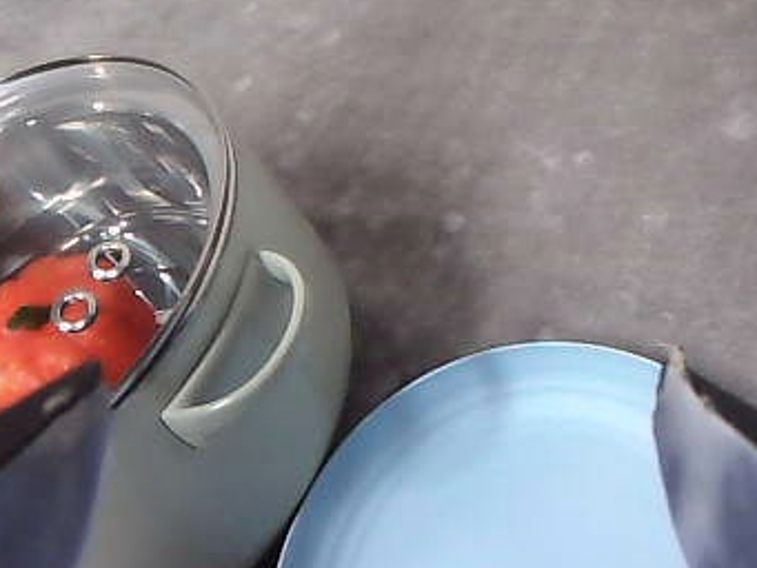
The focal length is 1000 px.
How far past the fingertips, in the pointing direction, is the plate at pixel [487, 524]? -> 8.3 in
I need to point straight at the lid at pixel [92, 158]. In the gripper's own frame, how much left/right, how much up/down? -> Left by 5.6 in and down by 3.5 in
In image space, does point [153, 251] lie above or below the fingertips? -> Above
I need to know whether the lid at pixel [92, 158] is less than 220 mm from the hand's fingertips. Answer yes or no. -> No
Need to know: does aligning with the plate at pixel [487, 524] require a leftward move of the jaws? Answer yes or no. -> No
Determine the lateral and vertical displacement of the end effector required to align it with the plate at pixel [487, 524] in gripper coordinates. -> Right by 1.6 in and down by 7.7 in
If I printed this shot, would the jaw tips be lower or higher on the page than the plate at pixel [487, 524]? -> Higher
